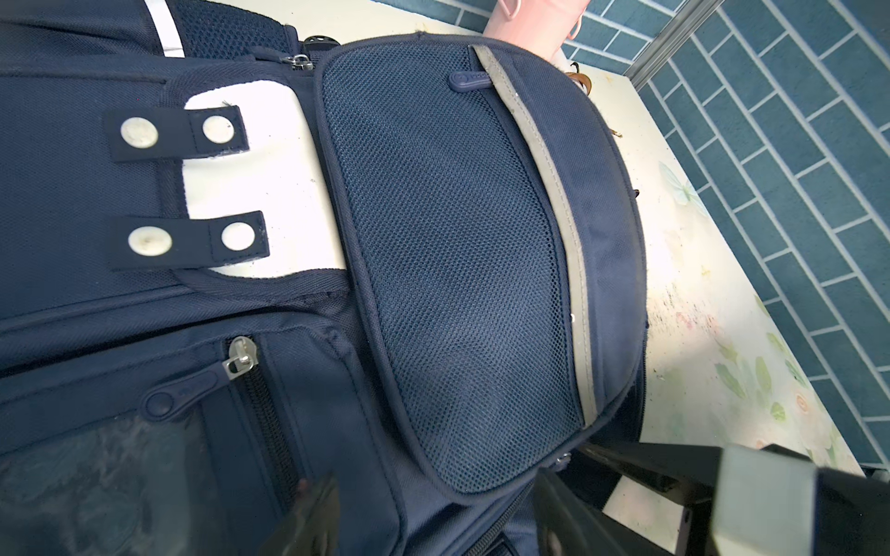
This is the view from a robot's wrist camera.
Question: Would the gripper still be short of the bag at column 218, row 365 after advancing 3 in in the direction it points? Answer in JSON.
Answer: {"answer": false}

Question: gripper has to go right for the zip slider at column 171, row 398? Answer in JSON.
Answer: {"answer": false}

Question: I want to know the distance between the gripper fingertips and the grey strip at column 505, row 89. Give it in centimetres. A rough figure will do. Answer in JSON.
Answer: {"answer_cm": 20}

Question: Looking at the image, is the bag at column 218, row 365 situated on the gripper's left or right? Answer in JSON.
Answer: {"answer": "left"}

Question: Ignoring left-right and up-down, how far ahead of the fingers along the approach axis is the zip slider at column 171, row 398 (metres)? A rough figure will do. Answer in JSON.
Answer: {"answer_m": 0.03}

